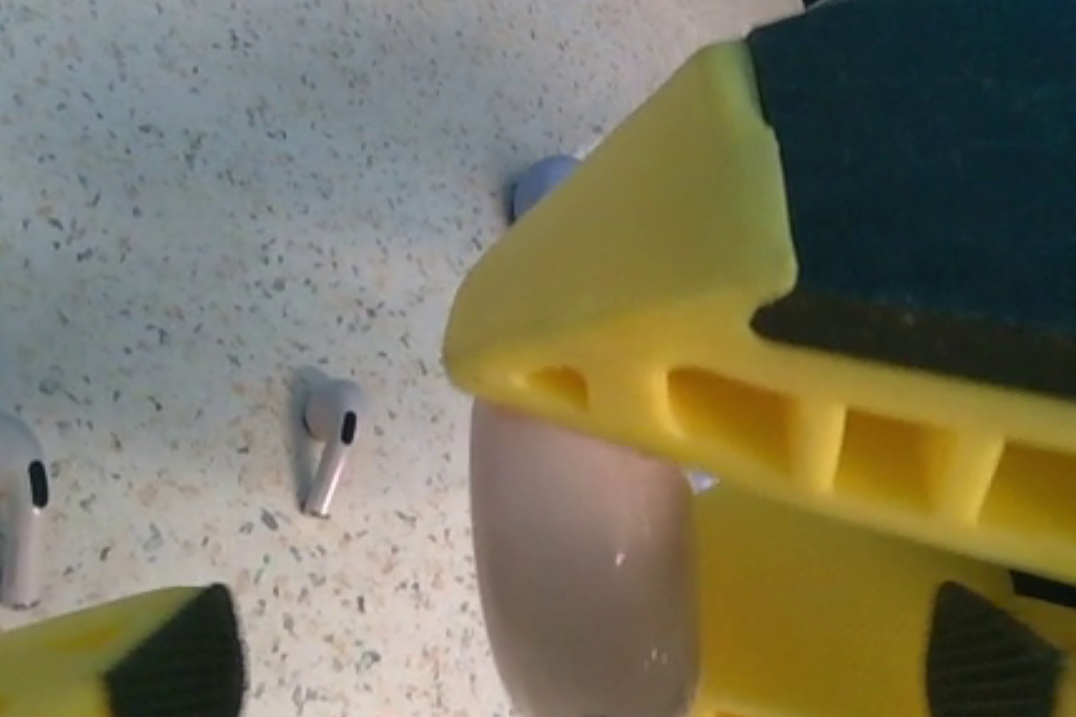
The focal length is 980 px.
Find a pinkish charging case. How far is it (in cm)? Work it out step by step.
Pixel: (568, 562)
Edge pixels: (478, 579), (694, 569)
Size in the image = sqrt((694 - 478)^2 + (579 - 569)^2) = 216 px
Actual size: about 2.1 cm
Distance = focal length * actual size / size in the image = 980 * 2.1 / 216 = 9.5 cm
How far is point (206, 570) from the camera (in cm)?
19.2
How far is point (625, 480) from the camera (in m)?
0.088
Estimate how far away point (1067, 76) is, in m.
0.073
